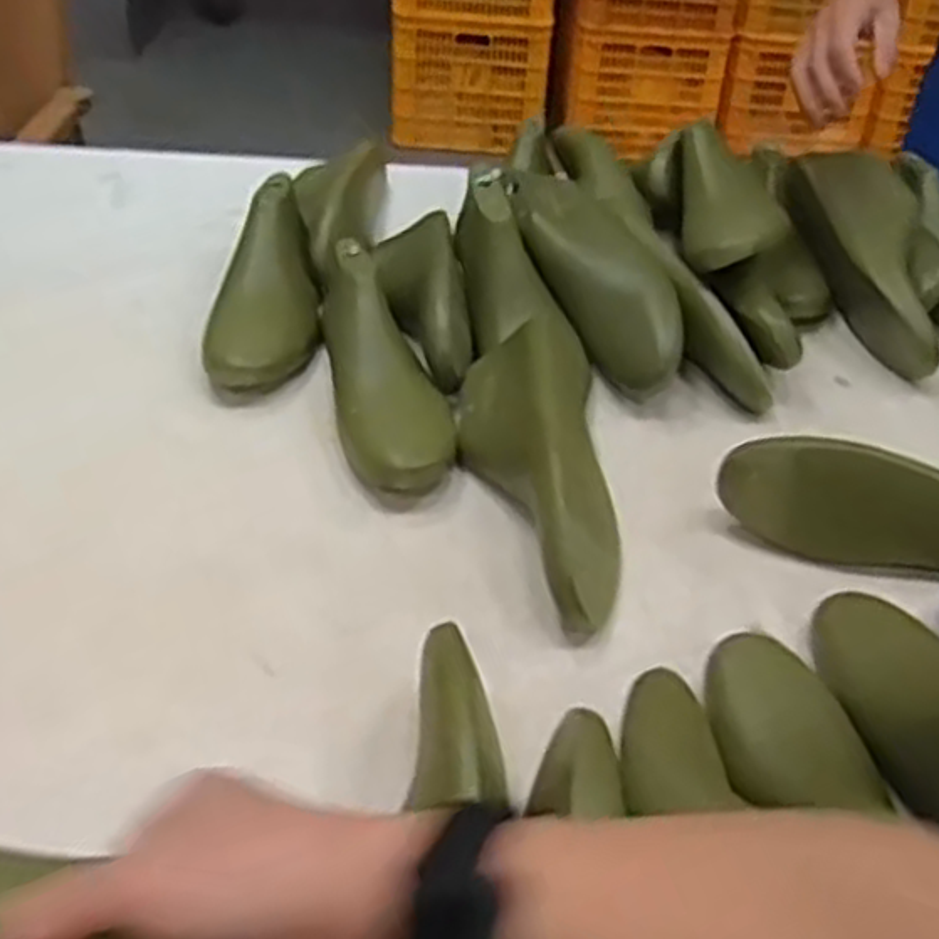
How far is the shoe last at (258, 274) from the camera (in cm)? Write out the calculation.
Edge pixels: (290, 176), (211, 389)
True size ≈ 18.4 cm
Size in pixels = sqrt((290 - 211)^2 + (389 - 176)^2) = 227 px
Focal length ≈ 1130 px
Distance from the camera = focal length * true size / size in pixels = 1130 * 18.4 / 227 = 91.6 cm
